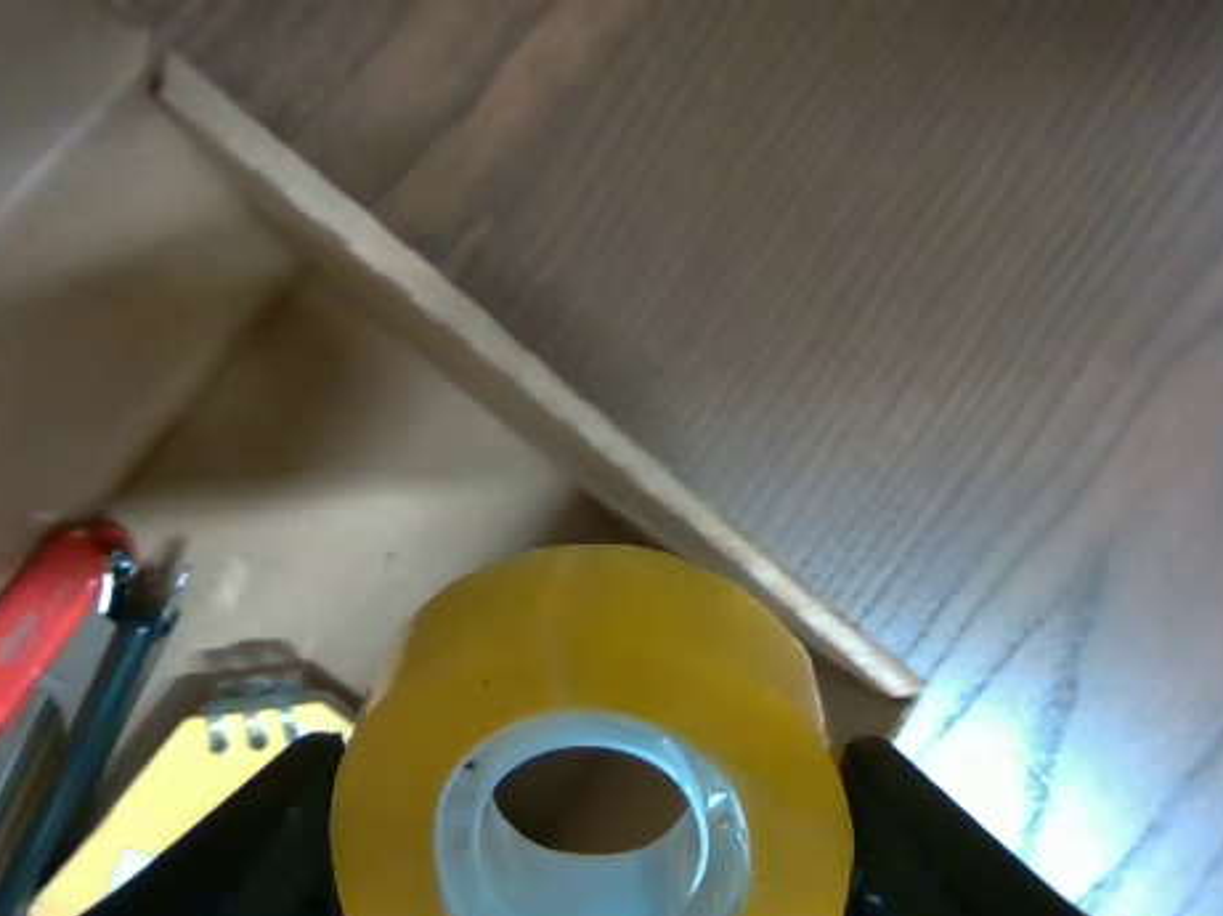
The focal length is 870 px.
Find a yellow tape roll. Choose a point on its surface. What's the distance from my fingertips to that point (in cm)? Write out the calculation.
Where the fingertips would meet: pixel (576, 783), depth ≈ 9.5 cm
Yellow tape roll: pixel (592, 646), depth ≈ 7.8 cm
Ahead = object depth − fingertip depth = 7.8 − 9.5 = -1.7 cm
Right of the fingertips ≈ 0.2 cm
Down from the fingertips ≈ -1.9 cm
Straight-line distance = √(ahead² + right² + down²) = √((-1.7)² + 0.2² + (-1.9)²) = 2.6 cm
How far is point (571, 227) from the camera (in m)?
0.213
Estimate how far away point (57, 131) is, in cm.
10.6
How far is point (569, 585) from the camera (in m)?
0.086
